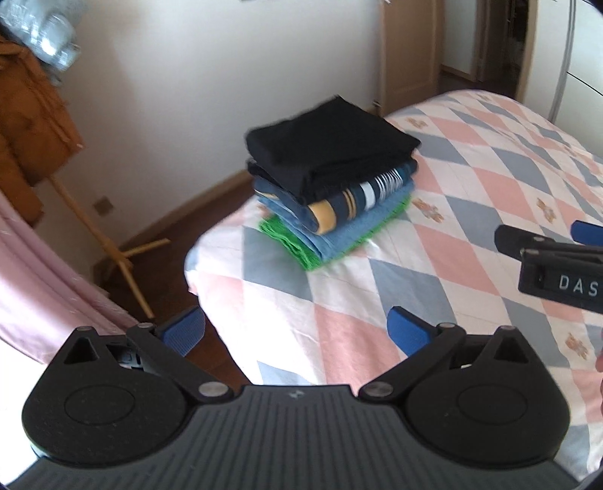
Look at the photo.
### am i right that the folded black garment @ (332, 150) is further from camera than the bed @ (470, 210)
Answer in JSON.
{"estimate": false}

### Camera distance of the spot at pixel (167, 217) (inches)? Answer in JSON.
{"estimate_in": 55.4}

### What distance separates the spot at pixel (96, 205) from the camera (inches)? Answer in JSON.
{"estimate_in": 43.6}

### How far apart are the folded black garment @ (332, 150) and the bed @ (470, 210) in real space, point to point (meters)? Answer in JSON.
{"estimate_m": 0.381}

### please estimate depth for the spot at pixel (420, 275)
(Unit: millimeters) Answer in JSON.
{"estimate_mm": 473}

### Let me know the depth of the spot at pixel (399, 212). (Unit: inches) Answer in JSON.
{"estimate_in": 22.7}

